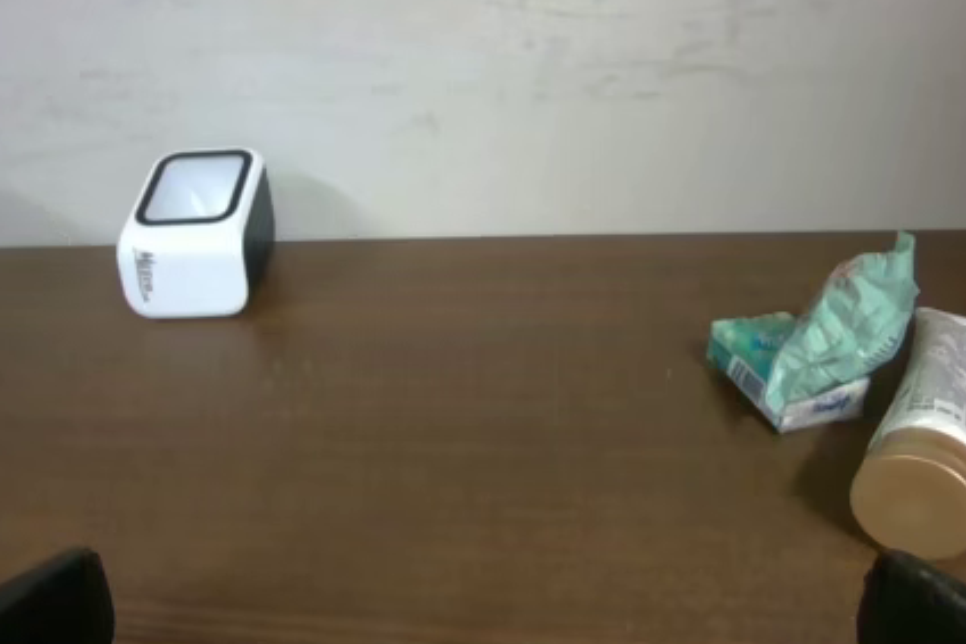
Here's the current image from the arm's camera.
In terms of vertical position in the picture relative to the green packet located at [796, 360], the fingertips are further down.
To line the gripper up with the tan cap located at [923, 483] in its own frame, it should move 17.9 cm right and 11.0 cm down.
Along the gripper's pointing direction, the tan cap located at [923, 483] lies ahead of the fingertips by 17.0 cm.
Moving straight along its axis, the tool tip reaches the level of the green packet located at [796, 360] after 25.1 cm.
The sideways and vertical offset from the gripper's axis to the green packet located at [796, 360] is 15.6 cm right and 9.7 cm down.
